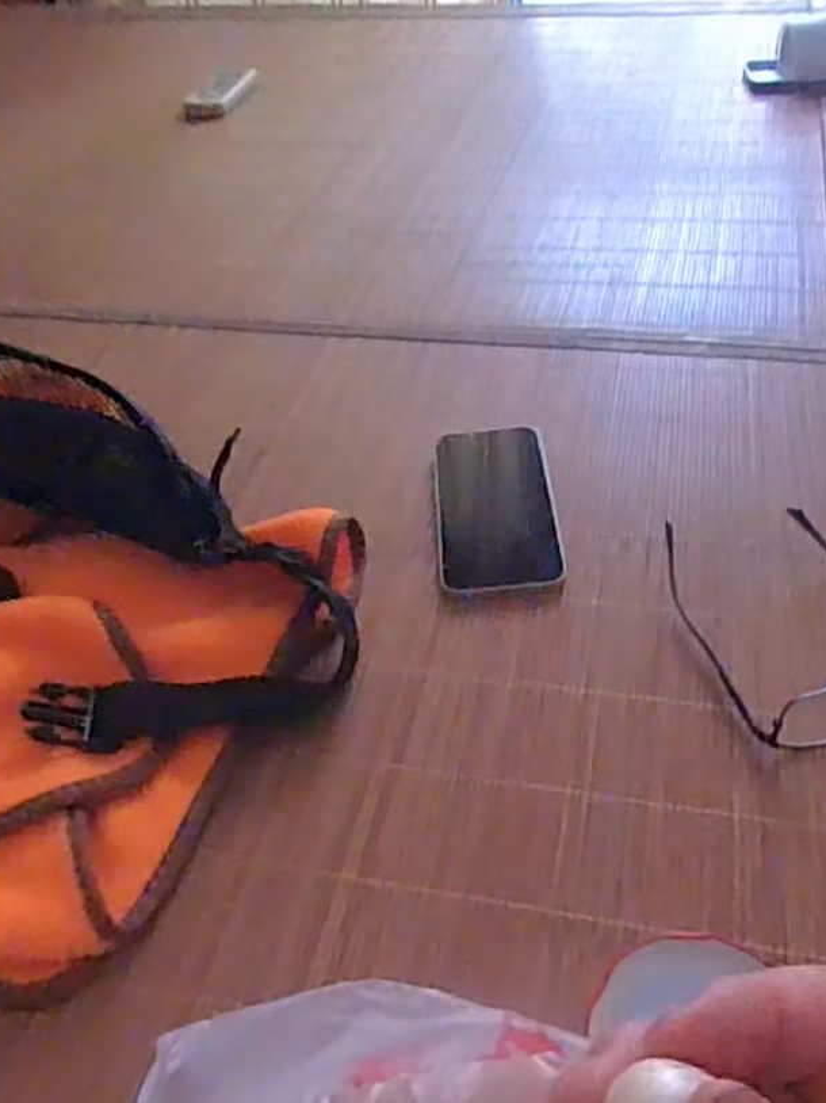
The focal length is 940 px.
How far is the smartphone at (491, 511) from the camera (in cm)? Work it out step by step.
Edge pixels: (496, 429), (496, 594)
Physical span across the view ~ 10.3 cm
Span in the image = 594 - 429 = 165 px
Distance = focal length * physical span / span in the image = 940 * 10.3 / 165 = 58.7 cm
